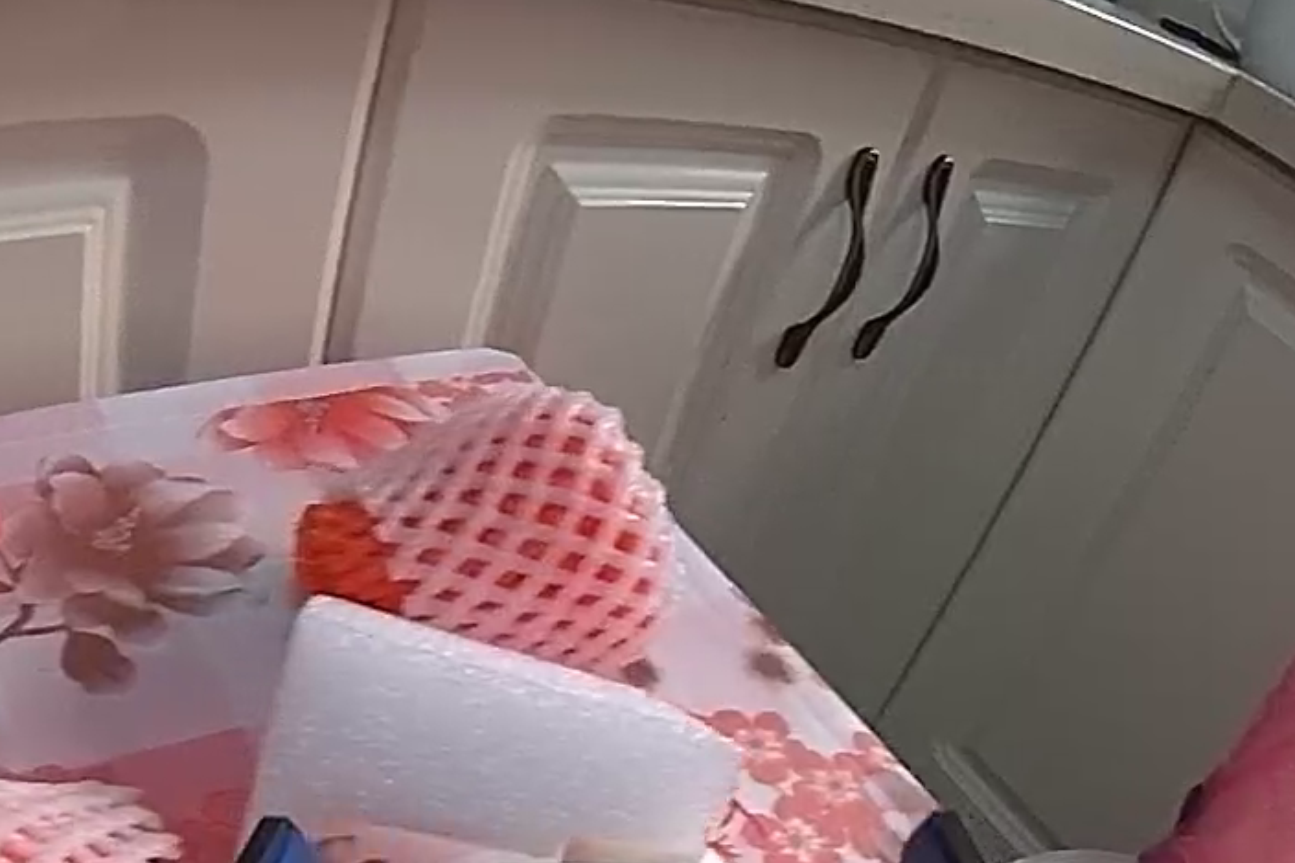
Q1. Looking at the large white foam block, how wide is it (millimetres)? Return JSON.
A1. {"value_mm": 37}

Q2. Longest visible extent of the large white foam block (millimetres)? Return JSON.
A2. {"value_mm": 85}

